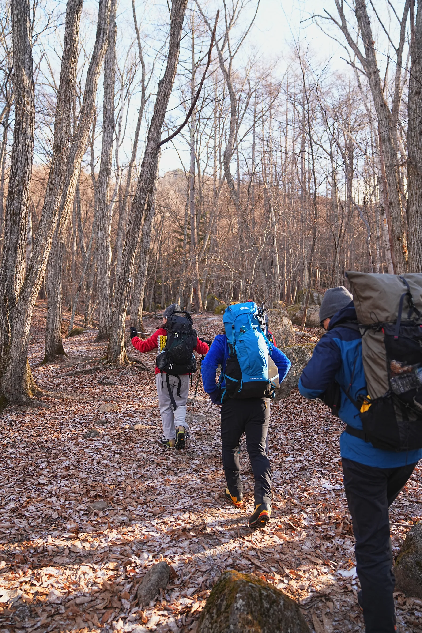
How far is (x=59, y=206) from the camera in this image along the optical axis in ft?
23.7

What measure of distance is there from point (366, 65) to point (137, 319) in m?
11.5

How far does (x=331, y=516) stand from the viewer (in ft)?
12.3

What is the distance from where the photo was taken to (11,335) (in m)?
6.58

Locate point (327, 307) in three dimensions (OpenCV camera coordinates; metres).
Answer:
(0.83, -0.07, 2.73)

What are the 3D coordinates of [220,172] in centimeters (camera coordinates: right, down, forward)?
(59, -944, 2508)

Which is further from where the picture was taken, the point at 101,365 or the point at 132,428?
the point at 101,365

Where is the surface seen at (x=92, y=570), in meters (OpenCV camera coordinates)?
(-0.94, 2.02, 3.05)

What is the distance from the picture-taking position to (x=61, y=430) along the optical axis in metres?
6.04

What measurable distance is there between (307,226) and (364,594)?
972 inches

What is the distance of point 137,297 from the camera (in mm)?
16125

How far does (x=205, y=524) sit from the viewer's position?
3672 mm

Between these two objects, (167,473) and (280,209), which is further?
(280,209)

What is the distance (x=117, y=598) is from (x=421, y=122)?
8693 mm

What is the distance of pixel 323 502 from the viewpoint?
407 cm

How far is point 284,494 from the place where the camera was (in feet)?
14.0

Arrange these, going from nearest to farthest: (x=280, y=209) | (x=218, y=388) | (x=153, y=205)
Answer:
1. (x=218, y=388)
2. (x=153, y=205)
3. (x=280, y=209)

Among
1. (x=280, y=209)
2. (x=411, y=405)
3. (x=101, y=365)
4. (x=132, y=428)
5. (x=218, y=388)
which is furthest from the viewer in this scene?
(x=280, y=209)

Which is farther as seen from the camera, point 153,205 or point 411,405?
point 153,205

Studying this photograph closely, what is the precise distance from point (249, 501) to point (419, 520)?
5.34 ft

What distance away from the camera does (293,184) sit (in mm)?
28469

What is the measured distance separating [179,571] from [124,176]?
30.0 metres

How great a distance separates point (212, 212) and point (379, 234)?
9288 millimetres
